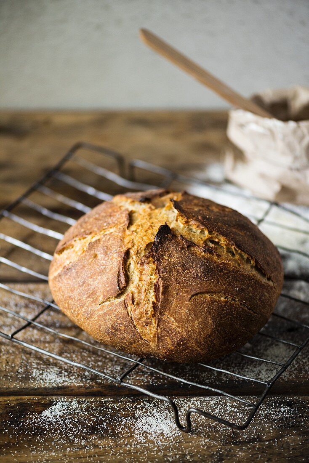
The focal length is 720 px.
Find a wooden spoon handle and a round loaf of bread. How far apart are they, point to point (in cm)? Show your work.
Wooden spoon handle: at (201, 74), depth ≈ 84.5 cm
Round loaf of bread: at (167, 277), depth ≈ 66.6 cm
Difference across the image ≈ 23.0 cm
Depth difference = 84.5 - 66.6 = 17.9 cm
Straight-line distance = √(difference across the image² + depth difference²) = √(23.0² + 17.9²) = 29.1 cm
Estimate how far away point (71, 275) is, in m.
0.70
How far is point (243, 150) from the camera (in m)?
0.95
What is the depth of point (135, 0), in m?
1.07
